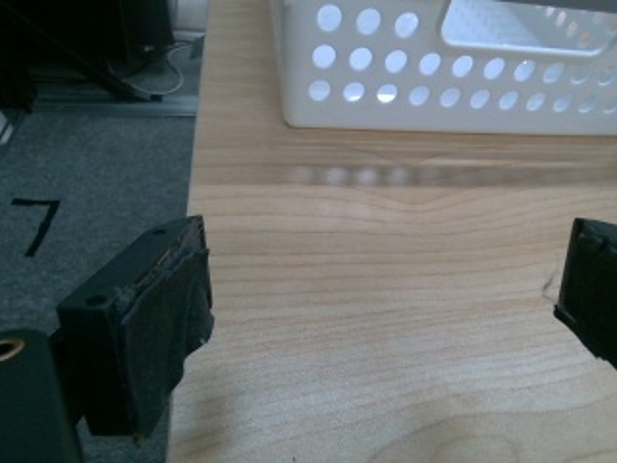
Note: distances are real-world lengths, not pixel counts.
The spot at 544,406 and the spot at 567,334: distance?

Around 1.2 in, point to point.

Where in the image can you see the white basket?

475,66

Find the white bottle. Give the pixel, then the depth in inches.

I can't spot any white bottle.

